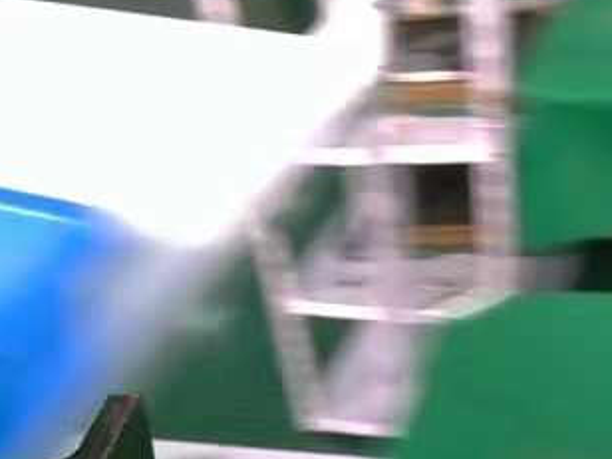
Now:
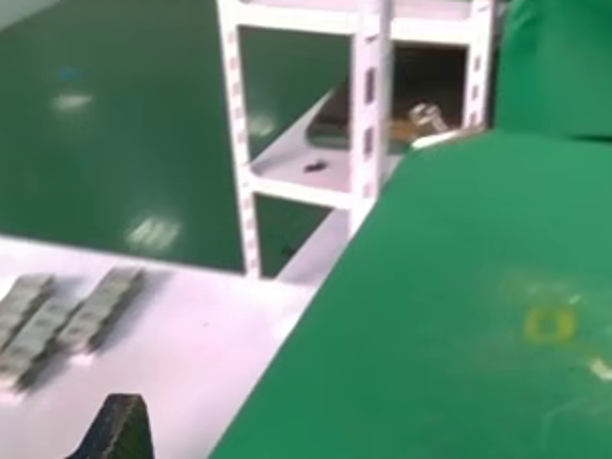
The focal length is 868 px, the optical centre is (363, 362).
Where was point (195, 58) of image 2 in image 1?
hidden
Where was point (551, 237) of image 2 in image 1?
[580, 409]
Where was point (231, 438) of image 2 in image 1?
out of view
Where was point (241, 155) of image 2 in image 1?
[279, 282]
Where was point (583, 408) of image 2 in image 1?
out of view
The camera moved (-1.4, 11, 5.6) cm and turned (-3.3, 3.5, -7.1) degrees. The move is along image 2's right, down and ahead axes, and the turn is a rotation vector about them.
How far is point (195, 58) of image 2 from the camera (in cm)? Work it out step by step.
Match in image 1: hidden, so can't triangulate
Estimated depth ≈ 312.1 cm
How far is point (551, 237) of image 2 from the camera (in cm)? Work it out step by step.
Match in image 1: (580, 409)
Lens distortion: small
Without the rotation = (580, 409) rotated by (3.3, -3.5, 7.1) degrees = (520, 382)
Parallax in y = 382 − 237 = 145 px
Pixels from centre = 382 − 362 = 20 px
Depth = (focal length × move down − pixels from centre × move ahead) ÷ parallax = (868 × 11 − 20 × 5.6) ÷ 145 = (9548 − 112) ÷ 145 = 9436 ÷ 145 = 65.1 cm
